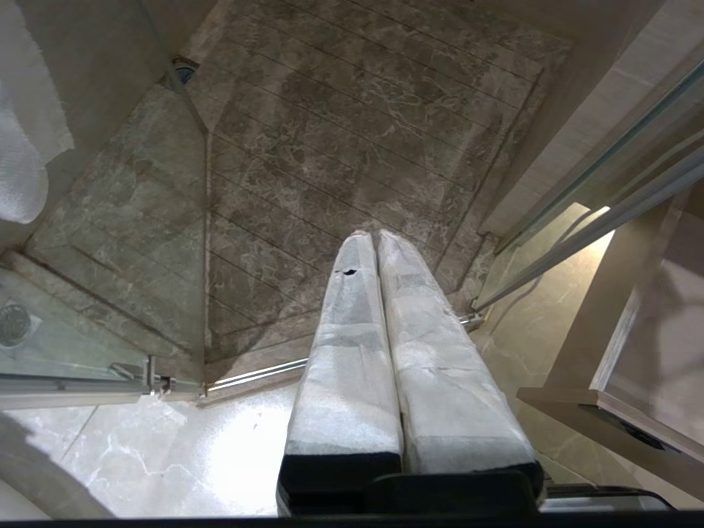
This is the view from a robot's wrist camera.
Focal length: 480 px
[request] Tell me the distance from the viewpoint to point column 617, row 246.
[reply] It's roughly 29.3 inches from the lens.
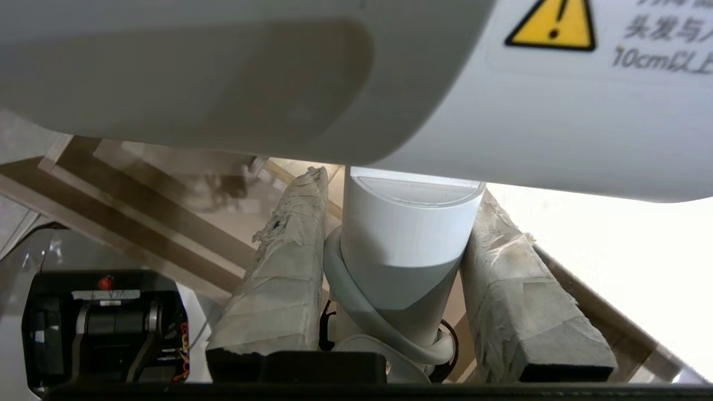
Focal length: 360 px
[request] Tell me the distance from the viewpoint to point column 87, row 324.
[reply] It's roughly 29.2 inches from the lens.
